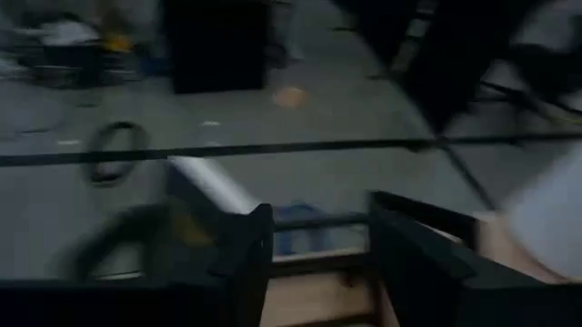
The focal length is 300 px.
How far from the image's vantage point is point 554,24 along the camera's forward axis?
184.4 centimetres

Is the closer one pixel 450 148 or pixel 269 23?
pixel 269 23

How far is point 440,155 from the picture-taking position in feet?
6.326

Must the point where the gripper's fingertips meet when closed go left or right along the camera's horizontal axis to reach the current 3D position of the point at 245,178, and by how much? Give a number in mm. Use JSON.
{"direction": "left", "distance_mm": 256}

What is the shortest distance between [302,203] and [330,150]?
0.467 meters

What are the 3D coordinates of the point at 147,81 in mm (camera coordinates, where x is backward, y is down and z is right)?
(-1931, -563, -958)

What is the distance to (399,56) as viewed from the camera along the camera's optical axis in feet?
7.210

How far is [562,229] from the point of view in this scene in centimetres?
31.9

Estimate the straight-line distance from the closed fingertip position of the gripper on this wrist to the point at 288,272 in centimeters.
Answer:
37.1

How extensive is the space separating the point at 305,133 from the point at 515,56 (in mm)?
1457

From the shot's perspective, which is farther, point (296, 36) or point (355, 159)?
point (296, 36)

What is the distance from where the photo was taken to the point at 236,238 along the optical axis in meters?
0.076

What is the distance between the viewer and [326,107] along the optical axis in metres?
2.077

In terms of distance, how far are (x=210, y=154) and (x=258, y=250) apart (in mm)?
1578

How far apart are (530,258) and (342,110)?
1.809 metres

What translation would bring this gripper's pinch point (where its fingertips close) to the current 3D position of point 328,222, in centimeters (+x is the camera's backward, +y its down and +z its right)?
(-25.4, 5.1, 3.4)

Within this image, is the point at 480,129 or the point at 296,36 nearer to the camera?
the point at 480,129

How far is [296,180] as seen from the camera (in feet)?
5.152

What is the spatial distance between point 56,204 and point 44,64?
3.243 ft

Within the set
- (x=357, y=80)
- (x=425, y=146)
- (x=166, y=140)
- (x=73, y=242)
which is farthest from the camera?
(x=357, y=80)

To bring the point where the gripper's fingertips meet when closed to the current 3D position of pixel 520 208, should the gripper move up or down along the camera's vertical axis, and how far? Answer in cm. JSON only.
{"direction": "down", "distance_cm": 3.3}

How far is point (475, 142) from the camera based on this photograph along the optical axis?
2067 mm

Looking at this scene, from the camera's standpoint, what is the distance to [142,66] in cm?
189.7

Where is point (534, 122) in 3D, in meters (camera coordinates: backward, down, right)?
(-2.315, -0.353, 1.920)

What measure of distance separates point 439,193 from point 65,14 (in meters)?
2.396

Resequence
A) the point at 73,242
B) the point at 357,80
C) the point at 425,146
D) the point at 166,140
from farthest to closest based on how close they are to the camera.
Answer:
the point at 357,80, the point at 425,146, the point at 166,140, the point at 73,242

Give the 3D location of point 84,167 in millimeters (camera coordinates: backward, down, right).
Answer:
(-1401, 5, -1004)
